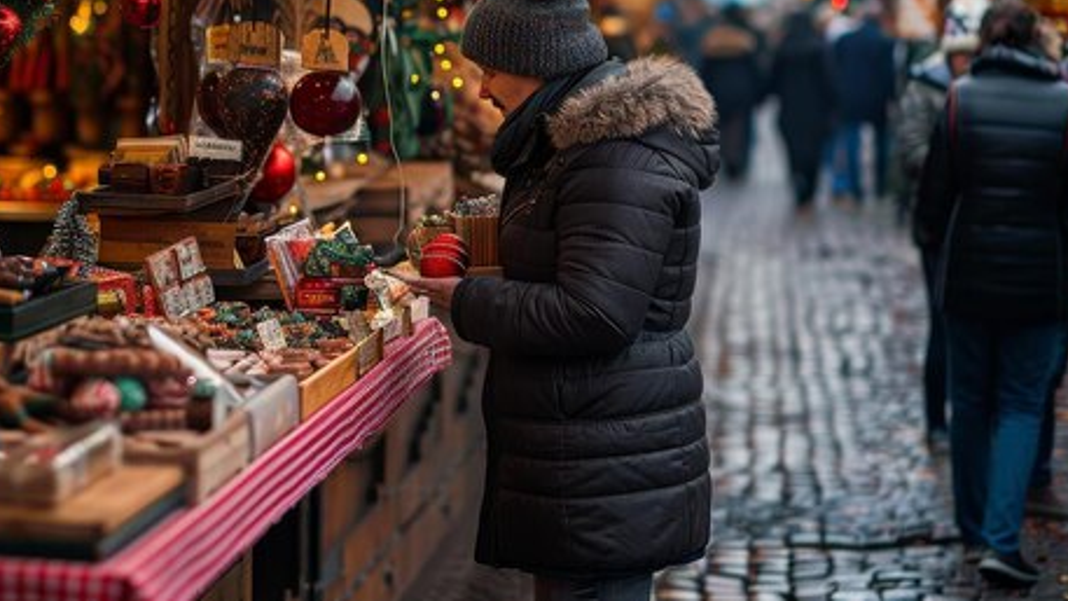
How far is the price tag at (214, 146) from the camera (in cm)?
743.4
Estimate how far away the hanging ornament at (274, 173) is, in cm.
803.9
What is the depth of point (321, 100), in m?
7.90
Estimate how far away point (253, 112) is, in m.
7.77
